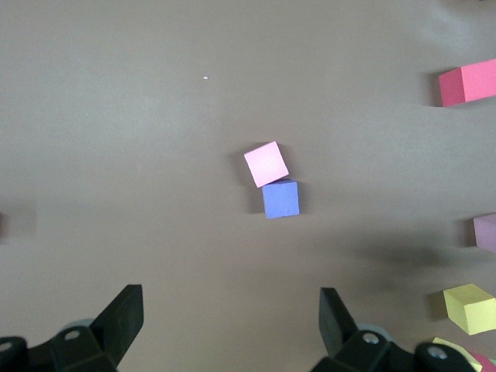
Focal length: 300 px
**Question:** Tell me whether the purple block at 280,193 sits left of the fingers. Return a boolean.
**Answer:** False

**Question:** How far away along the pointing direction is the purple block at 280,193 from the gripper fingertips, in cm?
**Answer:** Along where the gripper points, the separation between its tips and the purple block at 280,193 is 36.7 cm.

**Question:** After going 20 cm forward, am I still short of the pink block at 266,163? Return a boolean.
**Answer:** True

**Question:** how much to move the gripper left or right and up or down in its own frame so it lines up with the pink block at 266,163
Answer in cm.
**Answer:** Aligning the claw with the pink block at 266,163 in the gripper's own frame takes 3.7 cm right and 7.6 cm up.

